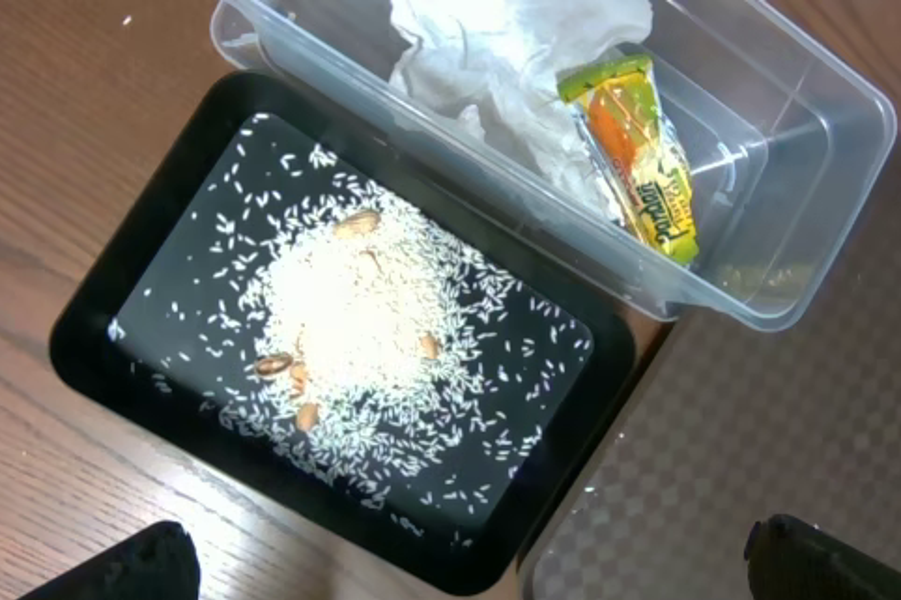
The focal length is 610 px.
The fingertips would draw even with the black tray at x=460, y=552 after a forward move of 20.8 cm.
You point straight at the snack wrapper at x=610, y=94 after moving 7.8 cm right and 4.6 cm up.
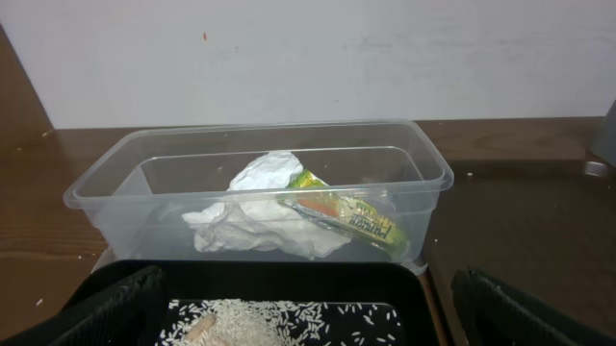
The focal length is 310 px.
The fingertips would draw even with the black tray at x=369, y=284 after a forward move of 12.4 cm.
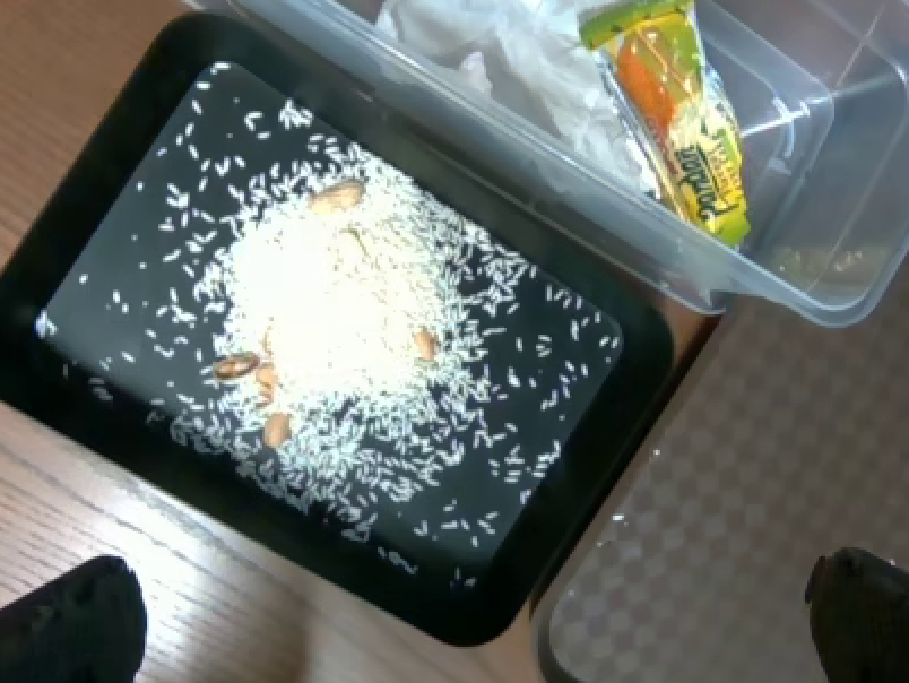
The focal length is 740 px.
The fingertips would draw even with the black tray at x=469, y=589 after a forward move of 21.1 cm.
